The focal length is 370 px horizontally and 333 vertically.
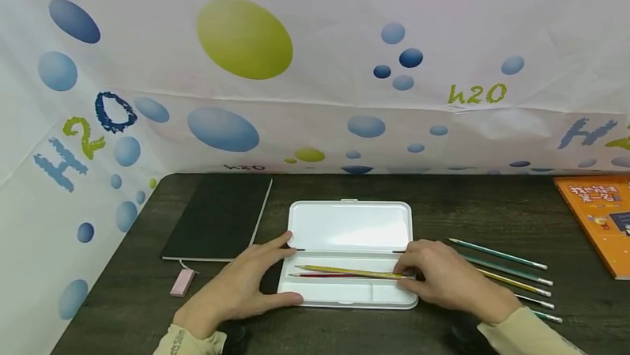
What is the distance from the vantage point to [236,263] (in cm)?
53.5

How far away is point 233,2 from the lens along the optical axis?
416mm

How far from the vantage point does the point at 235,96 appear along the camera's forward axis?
1.808 ft

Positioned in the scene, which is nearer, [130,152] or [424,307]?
[424,307]

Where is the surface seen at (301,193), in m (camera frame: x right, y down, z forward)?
(-0.026, 0.034, 0.728)

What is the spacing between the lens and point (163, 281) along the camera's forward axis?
0.608 m

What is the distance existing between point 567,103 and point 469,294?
30.4 cm

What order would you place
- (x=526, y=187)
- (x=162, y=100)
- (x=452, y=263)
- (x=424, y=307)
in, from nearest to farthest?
(x=452, y=263)
(x=424, y=307)
(x=162, y=100)
(x=526, y=187)

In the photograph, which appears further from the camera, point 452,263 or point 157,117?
point 157,117

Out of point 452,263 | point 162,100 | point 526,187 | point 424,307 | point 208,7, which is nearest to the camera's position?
point 208,7

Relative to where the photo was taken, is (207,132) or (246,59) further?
(207,132)

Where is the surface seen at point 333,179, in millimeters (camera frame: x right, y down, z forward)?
(38, 5, 757)

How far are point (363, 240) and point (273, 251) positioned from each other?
14.7 centimetres

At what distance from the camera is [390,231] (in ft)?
1.973

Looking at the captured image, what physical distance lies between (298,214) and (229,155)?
0.640 ft

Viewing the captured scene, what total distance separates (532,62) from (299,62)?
29.2 cm

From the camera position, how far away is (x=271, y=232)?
0.674 m

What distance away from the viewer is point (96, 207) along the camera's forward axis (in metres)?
0.618

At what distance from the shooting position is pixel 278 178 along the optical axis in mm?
761

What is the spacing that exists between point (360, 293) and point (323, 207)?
15.9 cm

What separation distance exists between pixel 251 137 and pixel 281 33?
24.4 centimetres

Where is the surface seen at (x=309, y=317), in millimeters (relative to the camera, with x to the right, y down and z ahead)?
(-7, 217, 548)

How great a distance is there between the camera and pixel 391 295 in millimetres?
550
